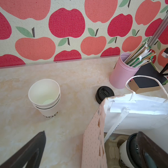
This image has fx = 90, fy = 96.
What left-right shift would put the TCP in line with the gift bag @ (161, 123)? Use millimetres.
I'd say 204 mm to the right.
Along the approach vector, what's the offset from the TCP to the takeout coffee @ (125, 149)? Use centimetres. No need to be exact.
About 10 cm.
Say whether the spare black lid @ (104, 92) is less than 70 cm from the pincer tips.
yep
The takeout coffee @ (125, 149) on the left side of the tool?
nope
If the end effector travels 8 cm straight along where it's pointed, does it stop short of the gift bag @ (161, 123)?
yep
